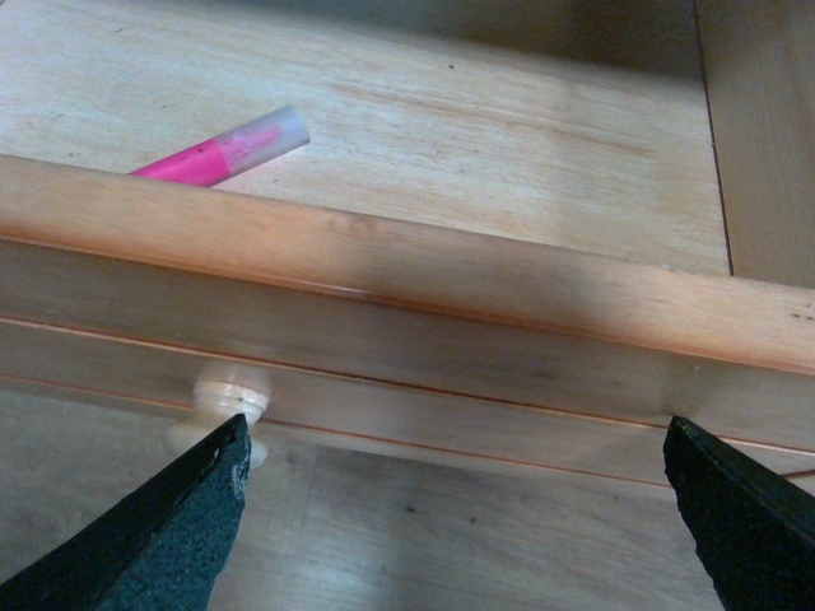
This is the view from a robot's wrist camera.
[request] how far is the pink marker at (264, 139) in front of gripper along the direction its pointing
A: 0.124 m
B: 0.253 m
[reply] A
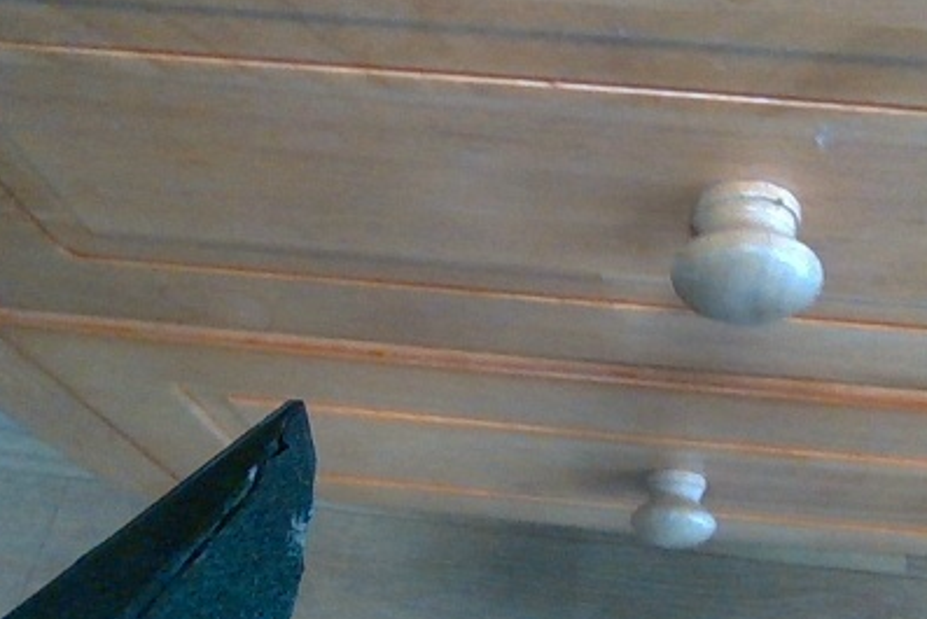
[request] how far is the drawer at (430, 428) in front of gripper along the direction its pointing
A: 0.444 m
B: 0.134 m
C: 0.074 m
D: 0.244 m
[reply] B
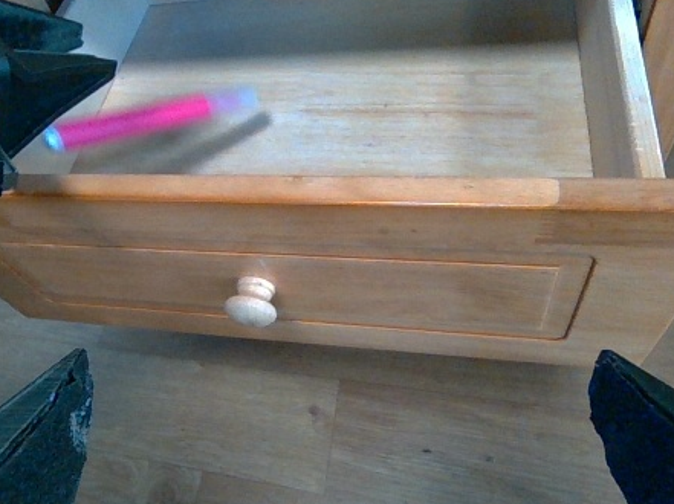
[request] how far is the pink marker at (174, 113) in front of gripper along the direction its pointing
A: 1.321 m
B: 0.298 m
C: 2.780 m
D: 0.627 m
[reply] B
